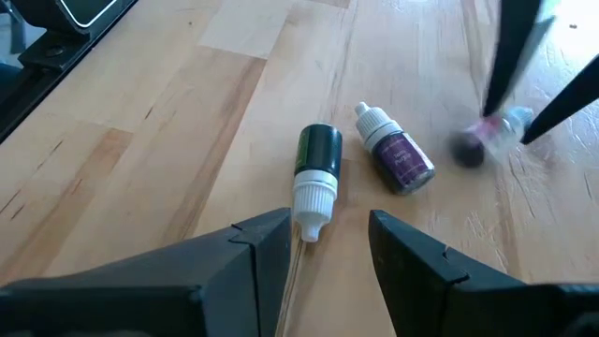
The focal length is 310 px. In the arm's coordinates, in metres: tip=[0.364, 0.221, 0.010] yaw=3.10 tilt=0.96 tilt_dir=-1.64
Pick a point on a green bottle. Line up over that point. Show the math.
Green bottle: at (318, 153)
Going straight down, the gripper lands at: (328, 239)
Offset right in the picture ~ -0.004 m
Offset up in the picture ~ 0.030 m
Picture right, in the arm's axes = (cos(yaw), sin(yaw)) = (cos(3.10), sin(3.10)) = (-0.999, 0.042)
Picture up, in the arm's axes = (-sin(yaw), cos(yaw)) = (-0.042, -0.999)
Move = offset right * picture right + offset up * picture up = -0.004 * (-0.999, 0.042) + 0.030 * (-0.042, -0.999) = (0.003, -0.030) m
Goal = tip + move = (0.364, 0.221) + (0.003, -0.030) = (0.367, 0.191) m
Distance to move = sqrt(0.003**2 + (-0.030)**2) = 0.030 m
Already lined up (within 0.02 m)? 0.030 >= 0.02, so no
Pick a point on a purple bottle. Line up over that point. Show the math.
Purple bottle: at (401, 153)
Going straight down, the gripper lands at: (328, 239)
Offset right in the picture ~ 0.031 m
Offset up in the picture ~ 0.032 m
Picture right, in the arm's axes = (cos(yaw), sin(yaw)) = (cos(3.10), sin(3.10)) = (-0.999, 0.042)
Picture up, in the arm's axes = (-sin(yaw), cos(yaw)) = (-0.042, -0.999)
Move = offset right * picture right + offset up * picture up = 0.031 * (-0.999, 0.042) + 0.032 * (-0.042, -0.999) = (-0.032, -0.031) m
Goal = tip + move = (0.364, 0.221) + (-0.032, -0.031) = (0.332, 0.190) m
Distance to move = sqrt((-0.032)**2 + (-0.031)**2) = 0.045 m
Already lined up (within 0.02 m)? 0.045 >= 0.02, so no
